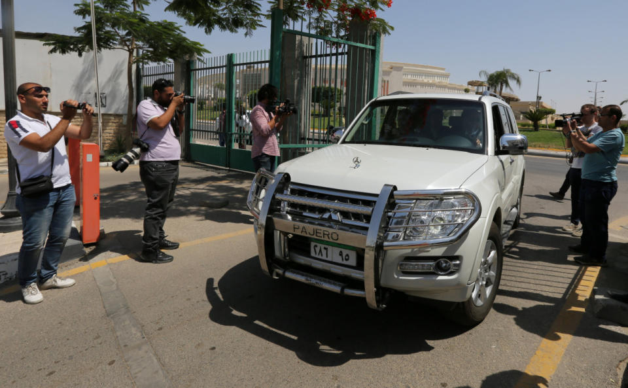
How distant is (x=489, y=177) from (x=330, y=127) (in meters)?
4.67

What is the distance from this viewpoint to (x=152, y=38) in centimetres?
1280

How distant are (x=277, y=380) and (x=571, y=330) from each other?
2401 millimetres

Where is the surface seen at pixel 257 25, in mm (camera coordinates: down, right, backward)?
(-3342, -1120, -9047)

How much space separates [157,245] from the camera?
16.5ft

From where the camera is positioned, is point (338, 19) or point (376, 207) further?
point (338, 19)

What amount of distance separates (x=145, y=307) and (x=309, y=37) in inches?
202

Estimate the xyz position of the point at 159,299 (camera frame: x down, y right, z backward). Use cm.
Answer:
(94, -137, -407)

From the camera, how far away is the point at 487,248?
3.56m

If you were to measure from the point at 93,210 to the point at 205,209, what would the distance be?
95.6 inches

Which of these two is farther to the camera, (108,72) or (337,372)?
(108,72)

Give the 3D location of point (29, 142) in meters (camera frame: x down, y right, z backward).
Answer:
(-0.41, -2.31, -3.71)

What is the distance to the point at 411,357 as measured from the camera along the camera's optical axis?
318 centimetres

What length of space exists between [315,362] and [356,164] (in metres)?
1.52

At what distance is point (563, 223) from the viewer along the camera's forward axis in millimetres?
7387

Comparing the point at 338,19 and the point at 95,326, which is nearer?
the point at 95,326

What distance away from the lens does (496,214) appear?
12.6ft

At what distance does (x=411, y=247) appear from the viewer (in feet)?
9.77

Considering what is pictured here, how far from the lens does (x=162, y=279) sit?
14.9 feet

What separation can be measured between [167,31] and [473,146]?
1083 cm

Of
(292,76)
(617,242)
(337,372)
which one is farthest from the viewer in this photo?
(292,76)

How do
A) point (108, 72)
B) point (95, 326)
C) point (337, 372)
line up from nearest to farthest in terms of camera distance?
1. point (337, 372)
2. point (95, 326)
3. point (108, 72)

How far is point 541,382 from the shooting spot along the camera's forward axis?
2.91 metres
